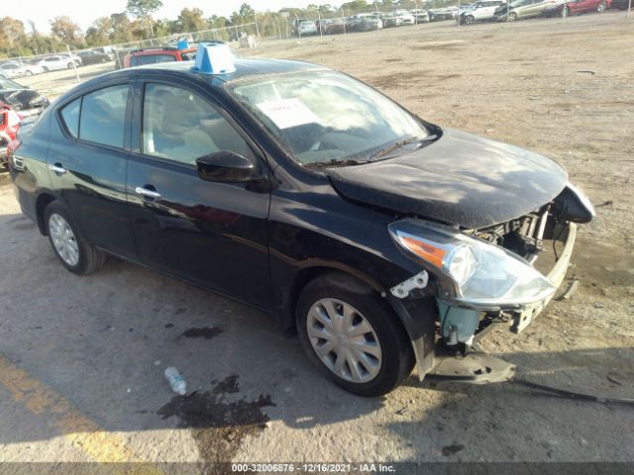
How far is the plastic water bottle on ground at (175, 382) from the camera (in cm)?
312.9
